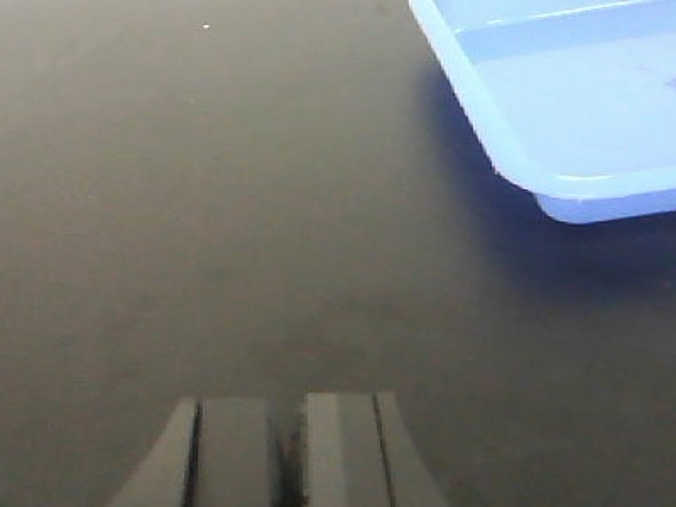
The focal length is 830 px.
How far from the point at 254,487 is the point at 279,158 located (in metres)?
0.34

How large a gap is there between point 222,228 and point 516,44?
0.23 metres

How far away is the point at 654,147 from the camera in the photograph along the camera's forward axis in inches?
15.69

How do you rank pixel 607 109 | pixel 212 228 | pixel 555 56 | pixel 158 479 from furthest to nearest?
1. pixel 555 56
2. pixel 607 109
3. pixel 212 228
4. pixel 158 479

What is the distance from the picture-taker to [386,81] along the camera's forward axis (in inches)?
19.07

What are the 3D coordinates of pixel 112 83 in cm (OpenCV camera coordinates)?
(-14.4, -10.9, 52.6)

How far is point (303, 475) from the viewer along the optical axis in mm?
94

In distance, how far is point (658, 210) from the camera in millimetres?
346

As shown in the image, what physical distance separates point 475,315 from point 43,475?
0.16m

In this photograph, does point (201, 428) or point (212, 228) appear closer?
point (201, 428)

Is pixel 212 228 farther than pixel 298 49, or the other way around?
pixel 298 49

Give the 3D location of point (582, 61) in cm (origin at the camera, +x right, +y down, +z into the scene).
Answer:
(13.5, -10.7, 47.4)

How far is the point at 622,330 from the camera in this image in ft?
1.00

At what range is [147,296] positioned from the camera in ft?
1.14

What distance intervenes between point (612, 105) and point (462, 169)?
9.3 cm

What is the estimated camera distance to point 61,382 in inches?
12.23

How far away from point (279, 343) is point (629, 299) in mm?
130

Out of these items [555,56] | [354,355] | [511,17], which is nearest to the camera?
[354,355]

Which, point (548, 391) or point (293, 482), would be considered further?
point (548, 391)

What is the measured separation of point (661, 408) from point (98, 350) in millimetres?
202

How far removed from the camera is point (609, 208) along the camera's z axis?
33.9 cm

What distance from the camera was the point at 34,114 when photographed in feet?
1.64

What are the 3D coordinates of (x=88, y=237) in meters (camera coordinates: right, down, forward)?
(-0.118, -0.007, 0.388)
